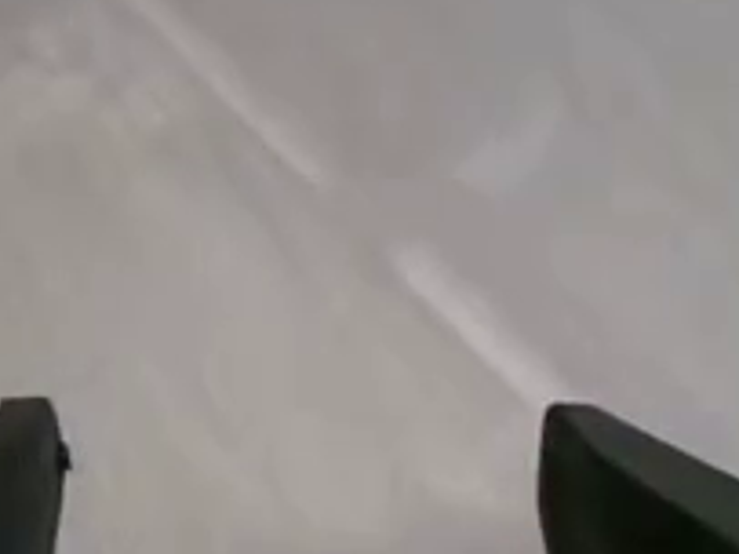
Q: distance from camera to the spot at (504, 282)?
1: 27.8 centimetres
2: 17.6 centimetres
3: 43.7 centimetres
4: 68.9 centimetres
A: 1: 27.8 centimetres
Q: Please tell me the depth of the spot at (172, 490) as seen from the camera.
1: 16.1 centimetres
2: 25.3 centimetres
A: 2: 25.3 centimetres
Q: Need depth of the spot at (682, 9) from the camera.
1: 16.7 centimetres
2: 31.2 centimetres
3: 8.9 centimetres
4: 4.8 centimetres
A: 2: 31.2 centimetres
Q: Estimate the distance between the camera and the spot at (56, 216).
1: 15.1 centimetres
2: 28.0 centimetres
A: 2: 28.0 centimetres
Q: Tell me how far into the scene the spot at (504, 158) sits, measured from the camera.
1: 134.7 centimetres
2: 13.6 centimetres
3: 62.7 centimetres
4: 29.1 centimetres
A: 4: 29.1 centimetres
